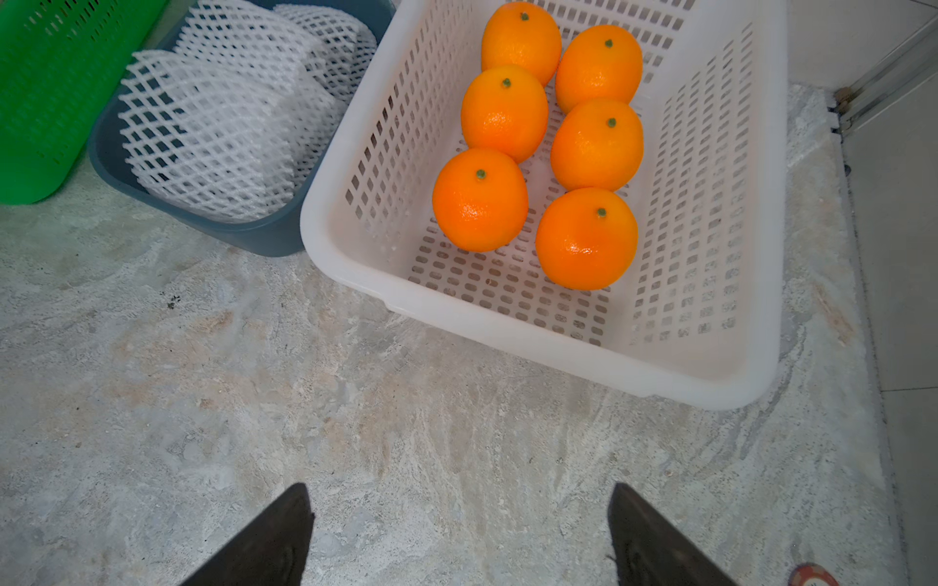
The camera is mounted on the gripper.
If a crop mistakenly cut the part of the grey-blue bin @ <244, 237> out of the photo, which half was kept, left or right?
right
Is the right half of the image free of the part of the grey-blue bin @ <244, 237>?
yes
